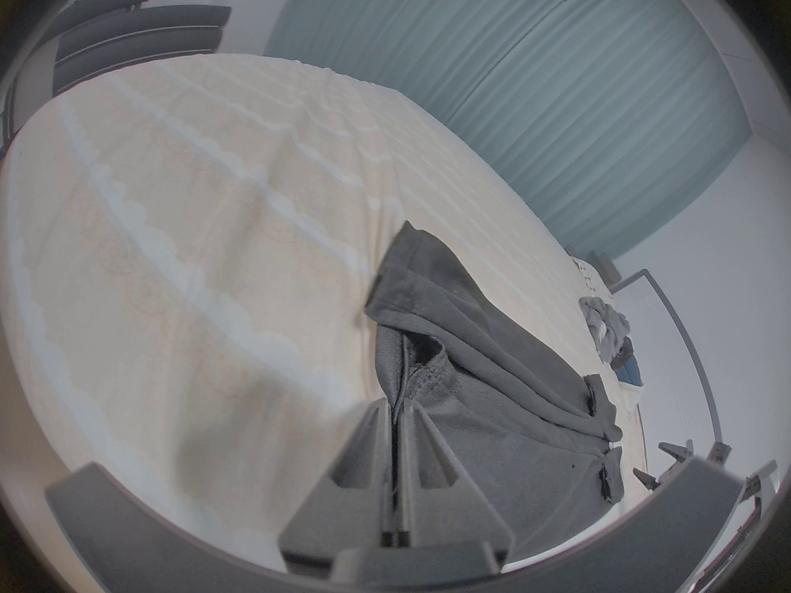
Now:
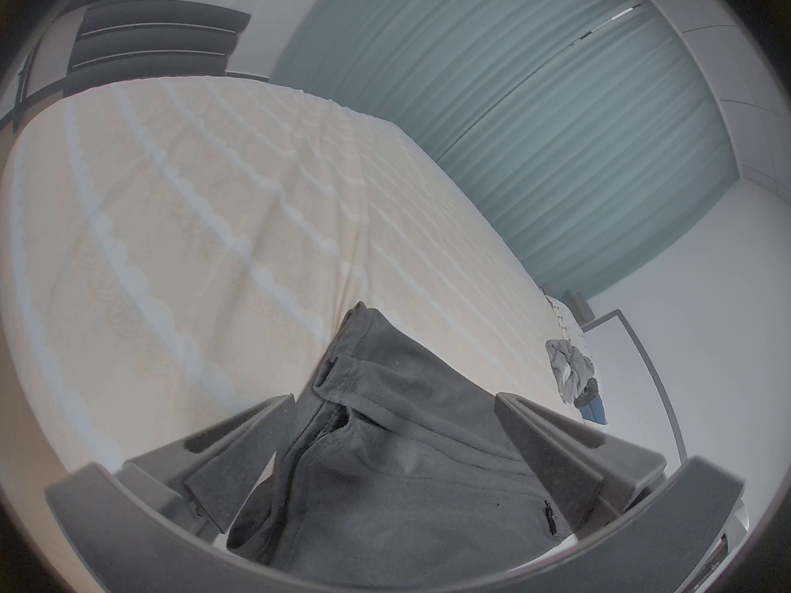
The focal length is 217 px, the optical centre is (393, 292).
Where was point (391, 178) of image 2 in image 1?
[404, 132]
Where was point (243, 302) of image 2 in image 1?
[259, 229]
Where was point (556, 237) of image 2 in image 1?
[576, 195]
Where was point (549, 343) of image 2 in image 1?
[582, 300]
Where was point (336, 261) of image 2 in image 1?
[362, 195]
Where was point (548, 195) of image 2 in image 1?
[564, 151]
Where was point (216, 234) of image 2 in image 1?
[225, 166]
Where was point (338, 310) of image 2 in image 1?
[375, 240]
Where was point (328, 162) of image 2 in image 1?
[339, 114]
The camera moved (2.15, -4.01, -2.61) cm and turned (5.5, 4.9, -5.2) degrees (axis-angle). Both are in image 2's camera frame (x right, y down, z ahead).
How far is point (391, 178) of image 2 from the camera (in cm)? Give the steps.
Match in image 1: (404, 132)
Lens distortion: too large to triangulate
Estimated depth: about 45.3 cm
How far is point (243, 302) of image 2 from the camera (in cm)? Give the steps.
Match in image 1: (259, 229)
Lens distortion: too large to triangulate
Estimated depth: about 13.2 cm
